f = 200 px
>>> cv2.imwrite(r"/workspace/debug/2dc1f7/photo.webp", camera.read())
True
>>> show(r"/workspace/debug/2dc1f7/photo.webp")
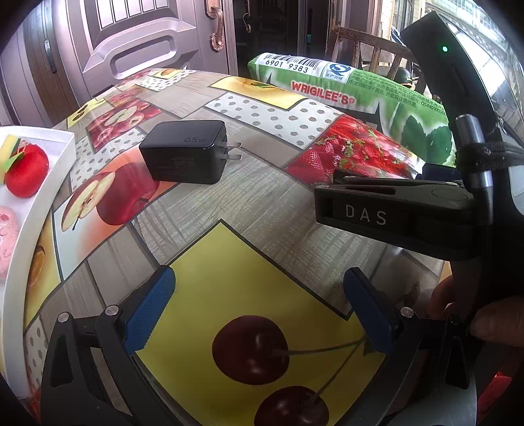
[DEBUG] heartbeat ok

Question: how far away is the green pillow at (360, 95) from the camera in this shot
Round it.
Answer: 37 cm

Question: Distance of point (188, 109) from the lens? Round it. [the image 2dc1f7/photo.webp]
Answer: 24 cm

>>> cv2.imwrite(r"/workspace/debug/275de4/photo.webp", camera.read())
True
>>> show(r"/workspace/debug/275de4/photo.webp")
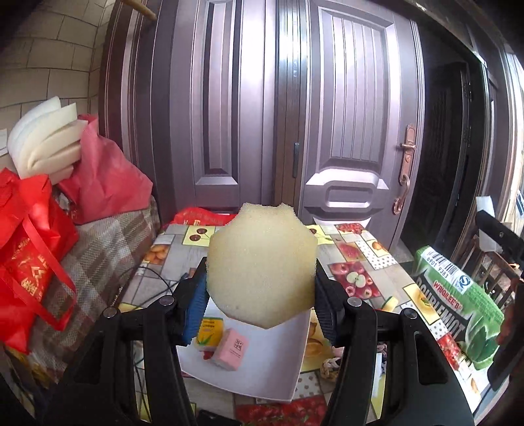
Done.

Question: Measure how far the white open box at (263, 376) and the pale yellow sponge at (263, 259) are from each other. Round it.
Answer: 32 cm

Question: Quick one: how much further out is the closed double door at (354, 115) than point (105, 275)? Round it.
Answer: 37 cm

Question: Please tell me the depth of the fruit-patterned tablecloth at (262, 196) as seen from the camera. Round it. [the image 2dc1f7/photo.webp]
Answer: 15 cm

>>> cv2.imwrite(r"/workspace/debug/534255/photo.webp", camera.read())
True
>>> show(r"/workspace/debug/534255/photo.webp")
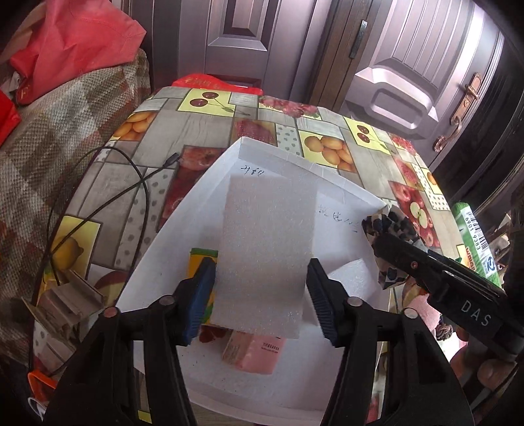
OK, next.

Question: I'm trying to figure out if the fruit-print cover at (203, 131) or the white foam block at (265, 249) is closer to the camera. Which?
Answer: the white foam block

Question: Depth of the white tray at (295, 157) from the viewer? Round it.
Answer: 28 cm

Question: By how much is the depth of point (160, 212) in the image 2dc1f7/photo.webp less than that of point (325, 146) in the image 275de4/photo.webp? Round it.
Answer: 74 cm

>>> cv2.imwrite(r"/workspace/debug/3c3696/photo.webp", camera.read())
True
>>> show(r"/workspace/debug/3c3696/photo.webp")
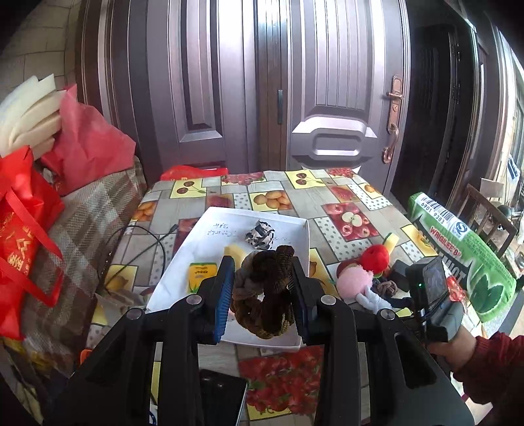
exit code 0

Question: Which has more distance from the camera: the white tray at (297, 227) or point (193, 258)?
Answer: the white tray at (297, 227)

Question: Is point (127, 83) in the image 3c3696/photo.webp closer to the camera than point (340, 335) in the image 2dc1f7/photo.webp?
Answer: no

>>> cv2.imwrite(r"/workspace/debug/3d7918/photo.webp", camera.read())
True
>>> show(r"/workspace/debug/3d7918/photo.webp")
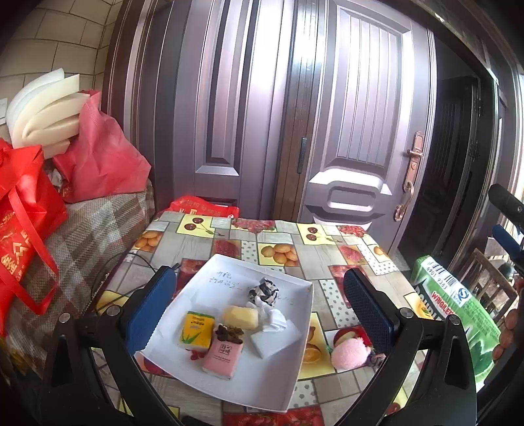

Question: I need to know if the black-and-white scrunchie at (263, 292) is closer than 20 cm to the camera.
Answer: no

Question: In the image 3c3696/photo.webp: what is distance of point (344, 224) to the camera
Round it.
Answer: 51 cm

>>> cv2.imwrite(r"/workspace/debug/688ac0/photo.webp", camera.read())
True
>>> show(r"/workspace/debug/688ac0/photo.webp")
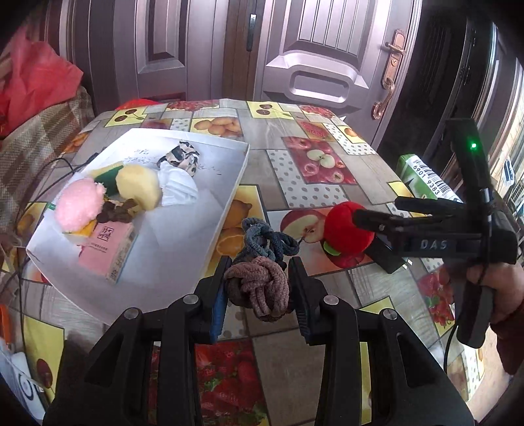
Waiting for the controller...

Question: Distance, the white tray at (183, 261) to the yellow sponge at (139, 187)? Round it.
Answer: 10 cm

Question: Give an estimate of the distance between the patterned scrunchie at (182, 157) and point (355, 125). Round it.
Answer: 95 cm

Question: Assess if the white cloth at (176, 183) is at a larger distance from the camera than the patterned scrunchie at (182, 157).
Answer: no

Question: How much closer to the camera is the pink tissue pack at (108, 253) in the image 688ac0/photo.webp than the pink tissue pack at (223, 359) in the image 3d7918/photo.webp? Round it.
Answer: 9 cm

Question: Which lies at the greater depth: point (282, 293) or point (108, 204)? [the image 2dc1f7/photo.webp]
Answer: point (108, 204)

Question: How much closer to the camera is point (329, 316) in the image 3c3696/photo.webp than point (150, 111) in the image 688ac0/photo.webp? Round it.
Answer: 38 cm

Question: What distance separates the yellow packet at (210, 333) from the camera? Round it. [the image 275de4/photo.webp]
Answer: 33 cm

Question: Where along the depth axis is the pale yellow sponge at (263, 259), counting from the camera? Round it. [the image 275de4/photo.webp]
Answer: 10 cm

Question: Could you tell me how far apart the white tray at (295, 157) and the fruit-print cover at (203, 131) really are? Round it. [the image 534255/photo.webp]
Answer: 17 cm

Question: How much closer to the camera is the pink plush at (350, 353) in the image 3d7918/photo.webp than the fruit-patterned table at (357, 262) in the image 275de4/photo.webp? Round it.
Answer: 32 cm

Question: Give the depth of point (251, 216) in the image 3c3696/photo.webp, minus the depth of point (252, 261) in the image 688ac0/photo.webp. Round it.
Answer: 39 cm

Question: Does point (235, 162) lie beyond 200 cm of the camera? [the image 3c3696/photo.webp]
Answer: no

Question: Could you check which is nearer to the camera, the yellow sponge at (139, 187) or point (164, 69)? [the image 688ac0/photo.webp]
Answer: the yellow sponge at (139, 187)

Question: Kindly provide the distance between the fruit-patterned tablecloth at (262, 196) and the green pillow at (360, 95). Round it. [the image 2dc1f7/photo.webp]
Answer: 42 cm

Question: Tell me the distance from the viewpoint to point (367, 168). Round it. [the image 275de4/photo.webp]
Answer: 93 cm

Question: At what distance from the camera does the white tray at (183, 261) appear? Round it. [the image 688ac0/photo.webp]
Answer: 20 cm

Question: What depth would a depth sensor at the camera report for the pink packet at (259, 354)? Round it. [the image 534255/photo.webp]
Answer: 13 cm

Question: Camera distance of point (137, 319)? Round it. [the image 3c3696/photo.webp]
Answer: 6 cm

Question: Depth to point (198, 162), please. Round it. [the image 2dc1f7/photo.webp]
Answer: 14 cm

